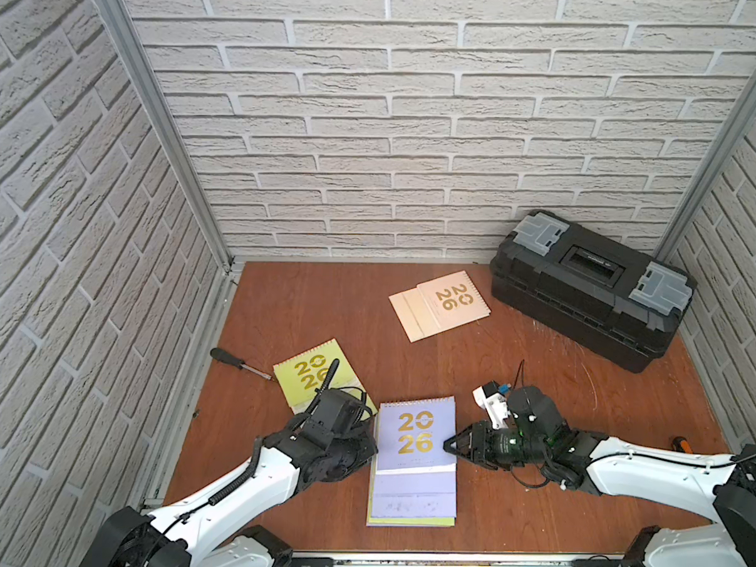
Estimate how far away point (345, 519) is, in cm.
82.1
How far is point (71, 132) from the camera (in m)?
0.711
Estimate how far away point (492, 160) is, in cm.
105.1
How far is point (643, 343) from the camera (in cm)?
92.9
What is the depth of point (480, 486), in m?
0.864
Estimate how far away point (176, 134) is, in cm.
97.4
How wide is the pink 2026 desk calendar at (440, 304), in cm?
14.2
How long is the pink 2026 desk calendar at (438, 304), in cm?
21.5
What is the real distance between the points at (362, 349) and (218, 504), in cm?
58.0
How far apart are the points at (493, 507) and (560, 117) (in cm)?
80.1
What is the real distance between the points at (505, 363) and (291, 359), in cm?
48.6
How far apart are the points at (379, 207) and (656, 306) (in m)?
0.673
